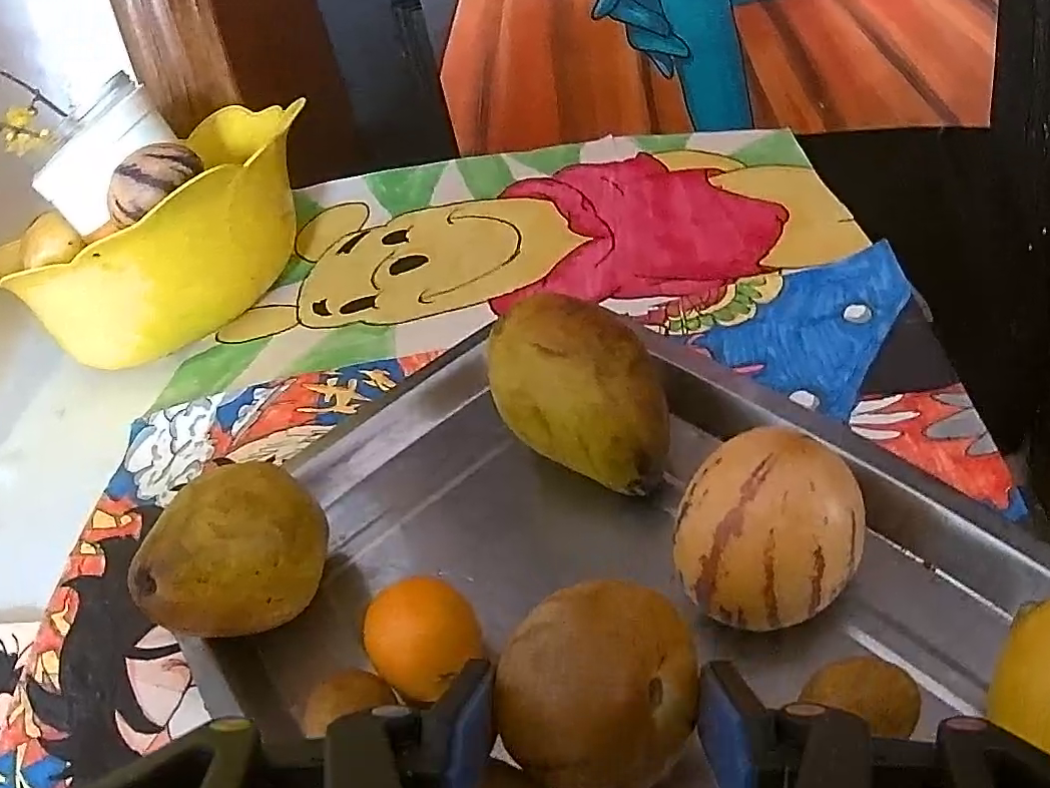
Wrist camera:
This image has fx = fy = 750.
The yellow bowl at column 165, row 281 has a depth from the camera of 32 cm.
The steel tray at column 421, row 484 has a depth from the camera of 26 cm.
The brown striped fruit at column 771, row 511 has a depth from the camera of 17 cm.
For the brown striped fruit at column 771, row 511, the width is 5 cm.
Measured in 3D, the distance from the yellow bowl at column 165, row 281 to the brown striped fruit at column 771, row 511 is 32 cm.
